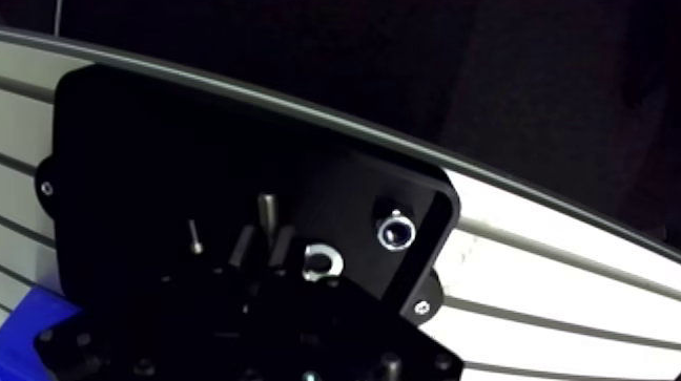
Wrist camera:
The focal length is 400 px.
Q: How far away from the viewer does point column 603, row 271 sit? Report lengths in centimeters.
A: 21.6cm
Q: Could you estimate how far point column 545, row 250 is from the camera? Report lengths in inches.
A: 8.2in
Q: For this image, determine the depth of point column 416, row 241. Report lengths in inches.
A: 7.7in
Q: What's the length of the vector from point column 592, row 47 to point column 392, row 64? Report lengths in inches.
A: 25.0in
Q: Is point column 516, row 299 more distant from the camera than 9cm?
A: yep
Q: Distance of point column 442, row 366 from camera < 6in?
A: yep
